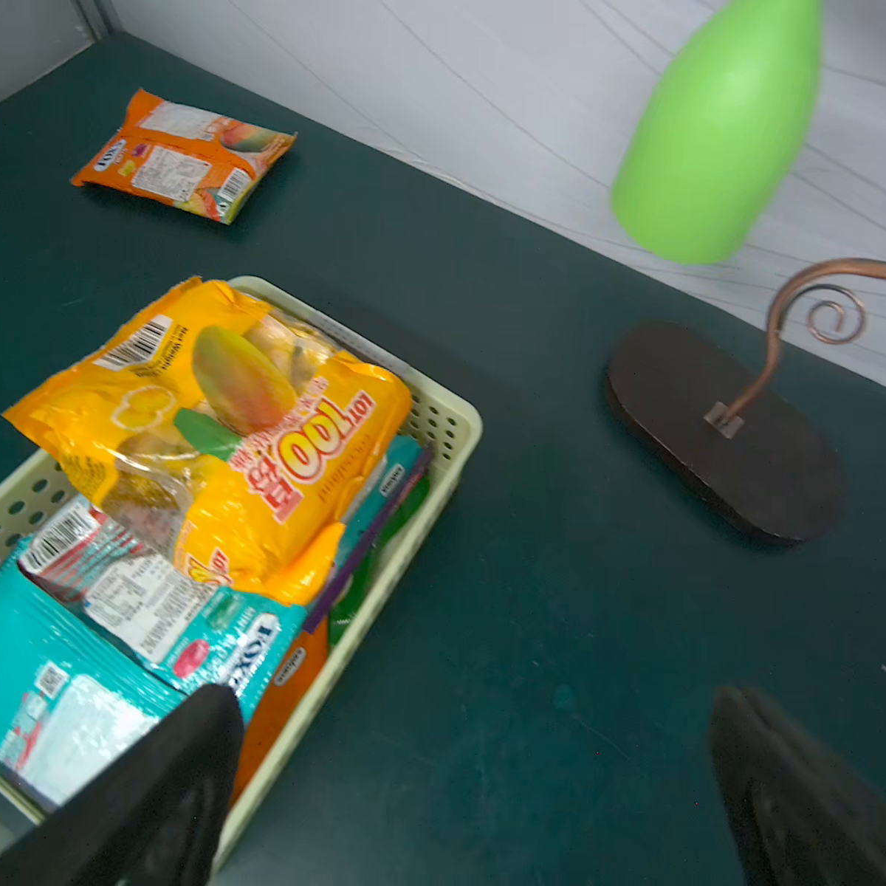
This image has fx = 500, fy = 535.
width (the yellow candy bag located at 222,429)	17.4 centimetres.
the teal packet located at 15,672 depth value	24.8 centimetres.
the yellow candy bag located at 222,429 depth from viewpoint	26.7 centimetres.
